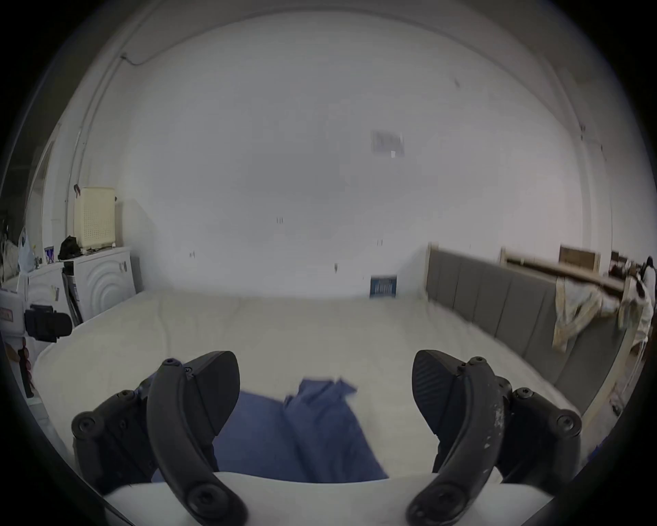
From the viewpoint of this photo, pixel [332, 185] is 109.2 cm away.
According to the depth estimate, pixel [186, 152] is 97.8 cm from the camera.
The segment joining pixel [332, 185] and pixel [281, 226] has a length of 38.9 cm.
